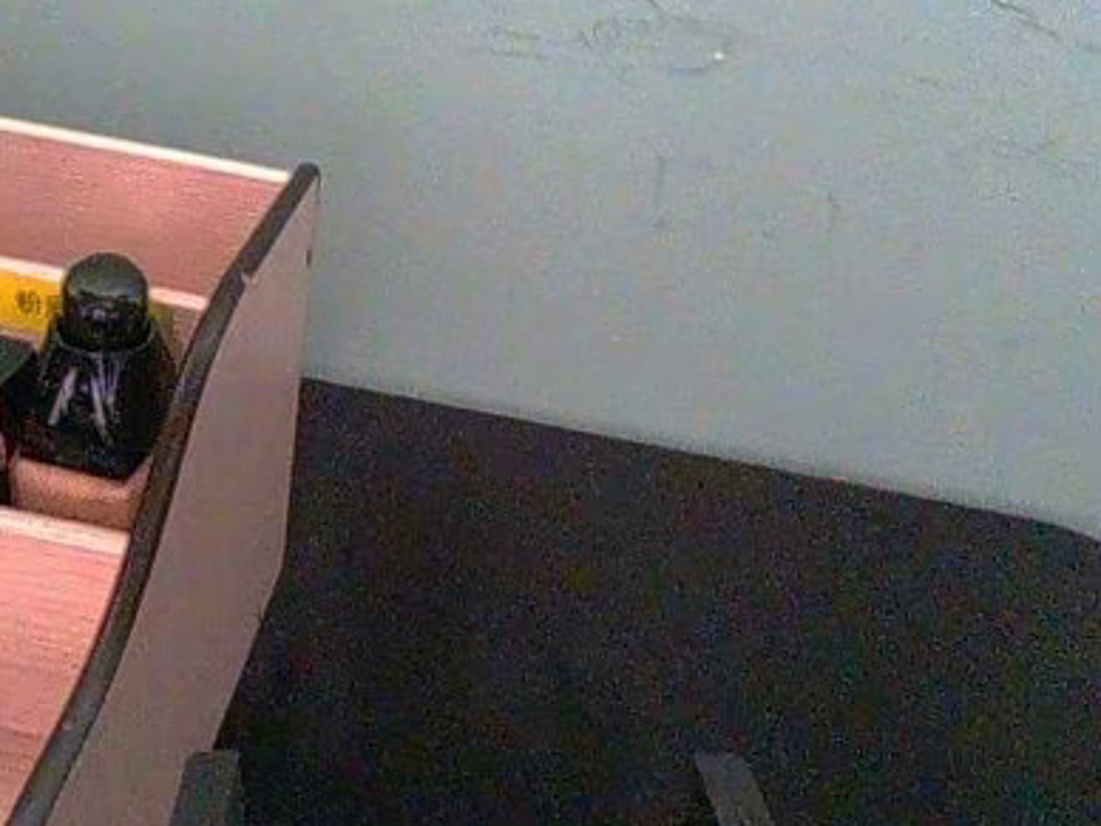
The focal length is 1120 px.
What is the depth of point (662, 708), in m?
0.339
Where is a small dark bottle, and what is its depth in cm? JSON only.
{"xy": [103, 361], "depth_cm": 21.7}
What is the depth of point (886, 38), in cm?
36.2
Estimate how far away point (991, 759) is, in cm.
34.2
